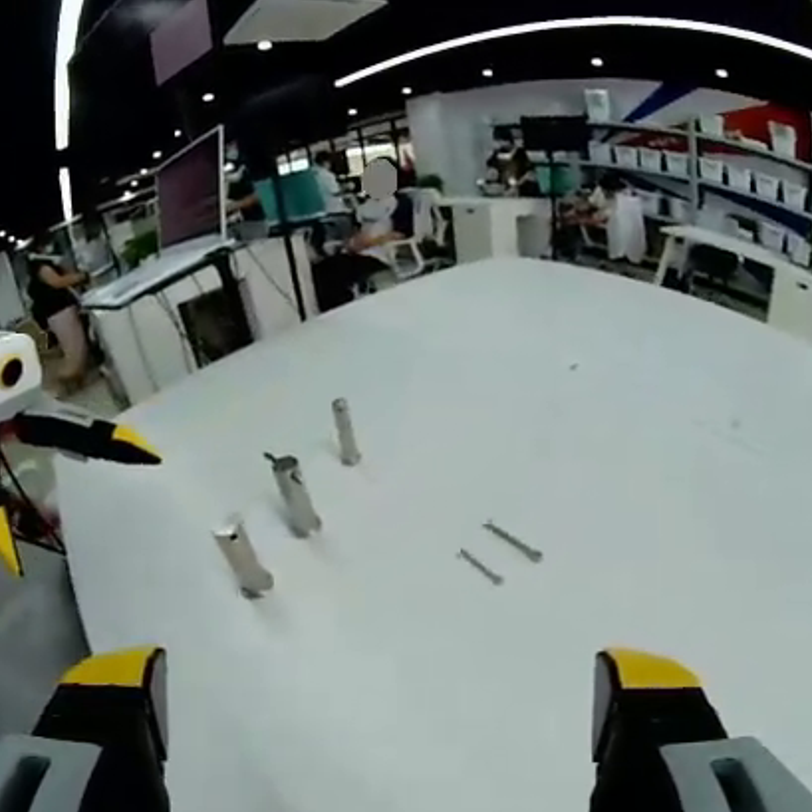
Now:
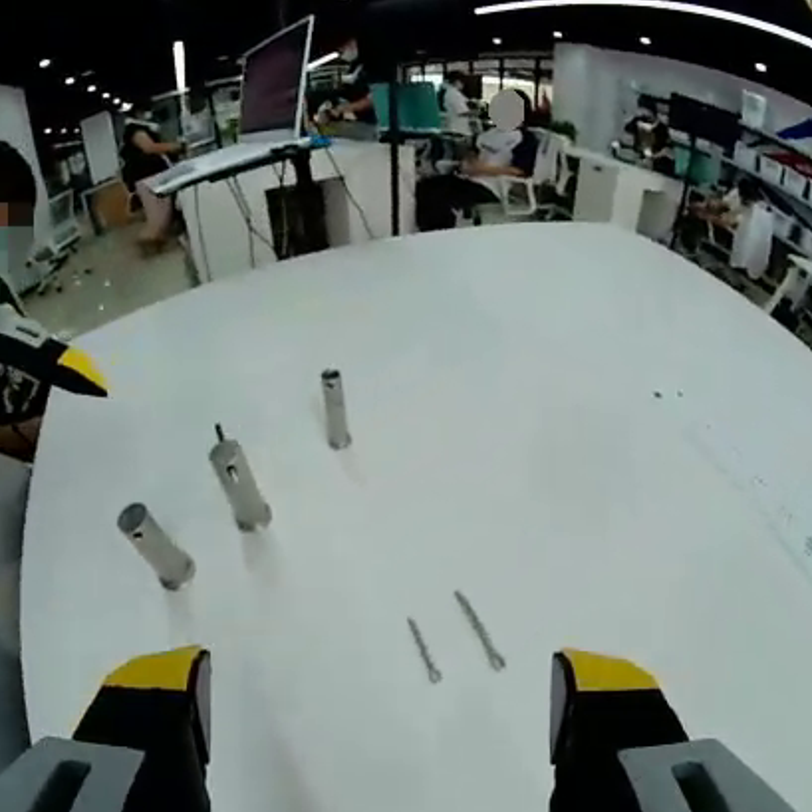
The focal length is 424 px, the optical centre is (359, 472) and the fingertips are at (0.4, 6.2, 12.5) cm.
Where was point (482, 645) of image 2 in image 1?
[520, 550]
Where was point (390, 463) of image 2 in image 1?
[397, 462]
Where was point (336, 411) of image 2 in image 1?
[346, 433]
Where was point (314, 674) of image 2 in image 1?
[404, 609]
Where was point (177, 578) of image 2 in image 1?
[259, 587]
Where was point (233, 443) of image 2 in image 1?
[289, 458]
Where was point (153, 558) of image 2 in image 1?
[238, 567]
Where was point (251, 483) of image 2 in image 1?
[304, 494]
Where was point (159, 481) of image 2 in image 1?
[215, 521]
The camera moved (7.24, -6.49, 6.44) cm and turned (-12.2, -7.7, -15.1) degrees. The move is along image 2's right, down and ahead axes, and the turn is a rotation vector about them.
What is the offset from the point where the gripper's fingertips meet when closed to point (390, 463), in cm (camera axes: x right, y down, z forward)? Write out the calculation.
Match in image 1: (397, 462)
Lens distortion: small
With the camera's turn undone = (397, 462) rotated by (12.2, 7.7, 15.1) degrees = (470, 388)
Shift in x = 470 - 390 = 80 px
Pixels from centre = 470 - 359 = 111 px
Depth = (focal length * move right - pixels from centre * move ahead) / shift = (424 * 7.24 - 111 * 6.44) / 80 = (3069.76 - 714.84) / 80 = 2354.92 / 80 = 29.4 cm
Right of the camera = (x - centre x) * depth / focal length = (390 - 359) * 29.4 / 424 = 2.1 cm
Down from the camera = (y - centre y) * depth / focal length = (463 - 472) * 29.4 / 424 = -0.6 cm
Offset = (right, down, depth) - fingertips = (2.1, -0.6, 29.4) - (0.4, 6.2, 12.5) = (1.7, -6.8, 16.9) cm
Between the fingers? no
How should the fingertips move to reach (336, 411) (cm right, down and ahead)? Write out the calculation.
Match in image 1: (346, 433)
Lens distortion: small
With the camera's turn undone = (346, 433) rotated by (12.2, 7.7, 15.1) degrees = (427, 345)
Shift in x = 427 - 336 = 91 px
Pixels from centre = 427 - 359 = 68 px
Depth = (focal length * move right - pixels from centre * move ahead) / shift = (424 * 7.24 - 68 * 6.44) / 91 = (3069.76 - 437.92) / 91 = 2631.84 / 91 = 28.9 cm
Right of the camera = (x - centre x) * depth / focal length = (336 - 359) * 28.9 / 424 = -1.6 cm
Down from the camera = (y - centre y) * depth / focal length = (411 - 472) * 28.9 / 424 = -4.2 cm
Offset = (right, down, depth) - fingertips = (-1.6, -4.2, 28.9) - (0.4, 6.2, 12.5) = (-2.0, -10.4, 16.4) cm
Between the fingers? no
